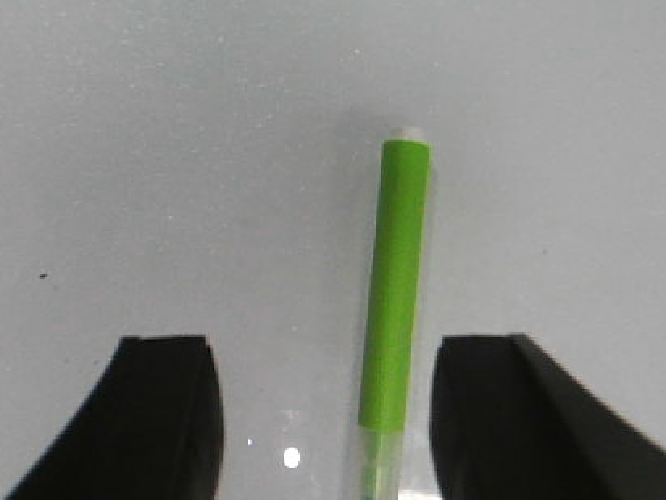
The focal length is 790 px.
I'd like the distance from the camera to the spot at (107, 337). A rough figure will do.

Approximately 11 inches

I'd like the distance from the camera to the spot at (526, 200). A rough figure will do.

Approximately 11 inches

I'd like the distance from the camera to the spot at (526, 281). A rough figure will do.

Approximately 11 inches

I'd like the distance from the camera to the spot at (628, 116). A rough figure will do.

Approximately 11 inches

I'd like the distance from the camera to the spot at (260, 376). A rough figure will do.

Approximately 11 inches

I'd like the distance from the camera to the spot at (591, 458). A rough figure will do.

Approximately 3 inches

